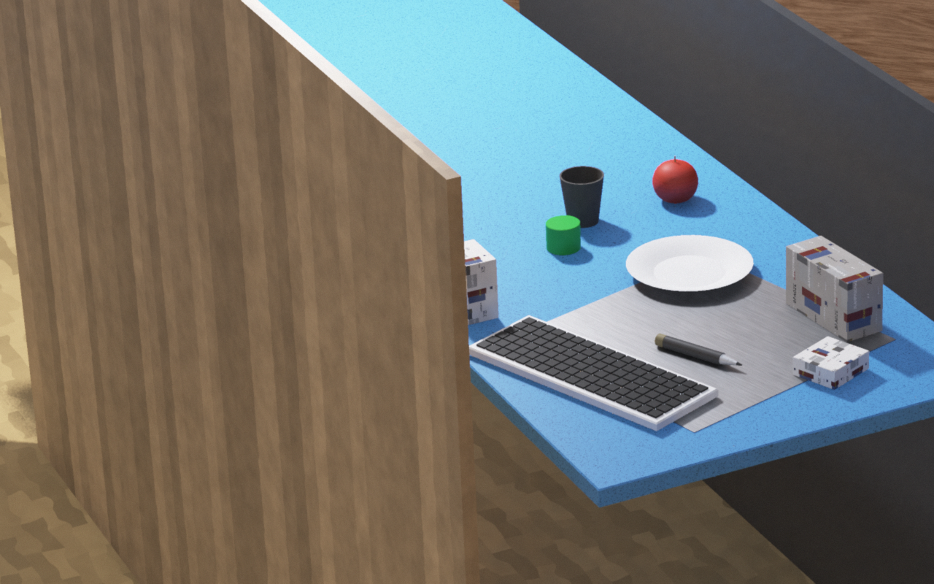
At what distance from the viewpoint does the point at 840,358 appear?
4.724 meters

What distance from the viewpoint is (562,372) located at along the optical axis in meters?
4.745

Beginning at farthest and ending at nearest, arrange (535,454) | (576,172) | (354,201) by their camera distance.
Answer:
(535,454)
(576,172)
(354,201)

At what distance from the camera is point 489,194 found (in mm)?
5329

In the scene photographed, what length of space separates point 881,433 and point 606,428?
1022 mm

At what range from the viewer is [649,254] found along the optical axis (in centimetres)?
508.3

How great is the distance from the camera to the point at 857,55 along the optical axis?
5355mm

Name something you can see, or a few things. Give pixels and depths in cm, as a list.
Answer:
- plate [689, 263]: 506.9 cm
- box [834, 288]: 481.9 cm

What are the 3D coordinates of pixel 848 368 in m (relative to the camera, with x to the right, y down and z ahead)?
(0.530, 0.106, 4.712)

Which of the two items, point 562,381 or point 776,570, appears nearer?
point 562,381

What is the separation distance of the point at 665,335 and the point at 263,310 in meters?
0.600

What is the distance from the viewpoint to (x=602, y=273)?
5.062 meters

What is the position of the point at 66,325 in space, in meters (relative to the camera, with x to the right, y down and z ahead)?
(-0.715, 0.059, 6.042)

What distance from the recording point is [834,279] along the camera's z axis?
481.2cm

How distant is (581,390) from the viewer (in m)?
4.703

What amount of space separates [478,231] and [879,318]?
693 mm

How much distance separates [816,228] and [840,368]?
91.0cm

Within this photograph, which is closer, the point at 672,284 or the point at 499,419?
the point at 672,284
